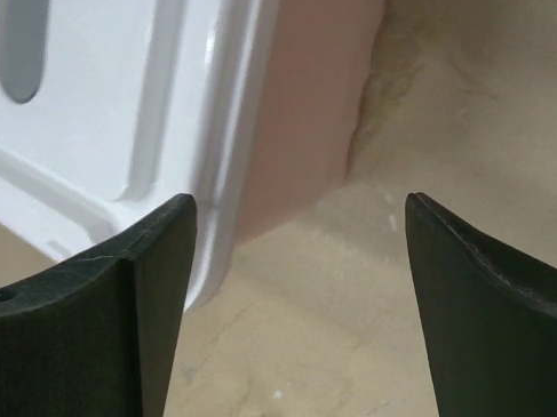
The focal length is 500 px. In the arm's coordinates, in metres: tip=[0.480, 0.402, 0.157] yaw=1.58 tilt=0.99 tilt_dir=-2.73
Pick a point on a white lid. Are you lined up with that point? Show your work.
White lid: at (85, 62)
Going straight down, the gripper lands at: (435, 173)
Offset right in the image ≈ -0.077 m
Offset up in the image ≈ 0.046 m
Image right, in the arm's axes = (cos(yaw), sin(yaw)) = (cos(1.58), sin(1.58)) = (-0.009, 1.000)
Image up, in the arm's axes = (-sin(yaw), cos(yaw)) = (-1.000, -0.009)
Move = offset right × image right + offset up × image up = -0.077 × (-0.009, 1.000) + 0.046 × (-1.000, -0.009) = (-0.045, -0.077) m
Target = tip + move = (0.480, 0.402) + (-0.045, -0.077) = (0.435, 0.325) m
Distance to move = √((-0.045)² + (-0.077)²) = 0.089 m
Lined up (within 0.02 m)? 0.089 ≥ 0.02, so no
